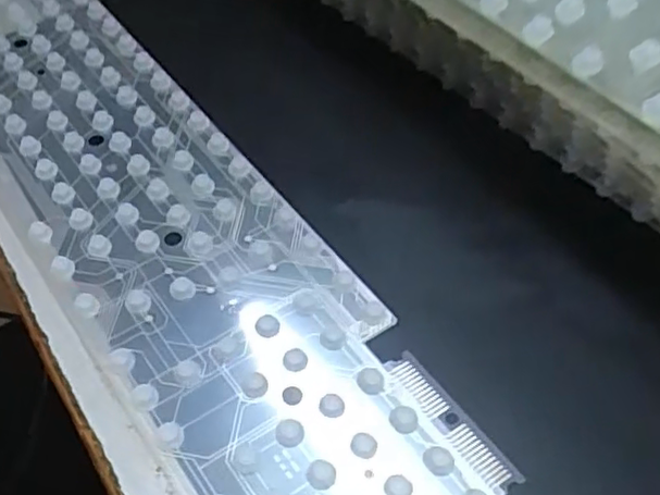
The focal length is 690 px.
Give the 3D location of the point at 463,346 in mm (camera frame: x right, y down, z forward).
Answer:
(55, 43, 303)

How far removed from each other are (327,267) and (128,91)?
0.15 m

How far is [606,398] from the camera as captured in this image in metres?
0.31

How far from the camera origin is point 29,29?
1.259ft

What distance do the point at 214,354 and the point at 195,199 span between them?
8.4 cm

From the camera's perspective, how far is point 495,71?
34.3 cm

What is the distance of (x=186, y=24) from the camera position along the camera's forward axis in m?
0.45

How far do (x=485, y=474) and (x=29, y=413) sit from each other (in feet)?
1.11

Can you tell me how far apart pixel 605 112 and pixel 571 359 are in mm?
102

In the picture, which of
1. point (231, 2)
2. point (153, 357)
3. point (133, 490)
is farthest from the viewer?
point (231, 2)

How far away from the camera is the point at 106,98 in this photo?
35.6 centimetres

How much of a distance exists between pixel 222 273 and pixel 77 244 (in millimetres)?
67

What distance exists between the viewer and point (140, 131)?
0.35 meters

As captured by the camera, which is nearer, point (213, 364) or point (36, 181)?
point (213, 364)

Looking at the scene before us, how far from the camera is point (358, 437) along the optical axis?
25.3cm

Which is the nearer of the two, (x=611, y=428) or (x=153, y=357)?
(x=153, y=357)

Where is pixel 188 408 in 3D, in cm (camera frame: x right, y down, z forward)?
(-5.4, 6.1, 25.5)

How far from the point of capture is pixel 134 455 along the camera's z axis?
9.49 inches

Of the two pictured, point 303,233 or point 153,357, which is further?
point 303,233

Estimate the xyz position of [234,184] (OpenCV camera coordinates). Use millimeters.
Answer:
(-46, -30, 330)

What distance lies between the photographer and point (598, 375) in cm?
31.3

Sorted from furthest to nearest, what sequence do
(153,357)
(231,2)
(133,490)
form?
(231,2), (153,357), (133,490)

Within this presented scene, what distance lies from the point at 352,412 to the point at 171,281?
0.311 feet
